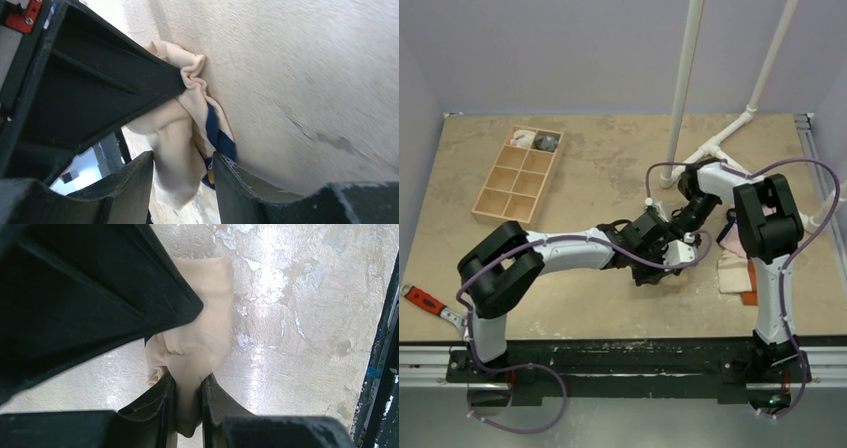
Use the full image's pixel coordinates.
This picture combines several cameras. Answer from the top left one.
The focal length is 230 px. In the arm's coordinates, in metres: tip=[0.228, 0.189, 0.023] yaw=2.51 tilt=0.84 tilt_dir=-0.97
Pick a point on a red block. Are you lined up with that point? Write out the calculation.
Red block: pixel (17, 22)
Where the gripper would land if it went straight down: (182, 156)
Gap right in the image ≈ -0.022 m
Gap up in the image ≈ 0.086 m
Image right, in the arm's axes = (cos(yaw), sin(yaw)) = (cos(2.51), sin(2.51)) = (-0.807, 0.590)
Image up, in the arm's axes = (-sin(yaw), cos(yaw)) = (-0.590, -0.807)
Move = gap right × image right + gap up × image up = -0.022 × (-0.807, 0.590) + 0.086 × (-0.590, -0.807) = (-0.033, -0.082) m
New position = tip + move = (0.228, 0.189) + (-0.033, -0.082) = (0.195, 0.107) m
Distance to move = √((-0.033)² + (-0.082)²) = 0.088 m
Lined up (within 0.02 m)? 0.088 ≥ 0.02, so no
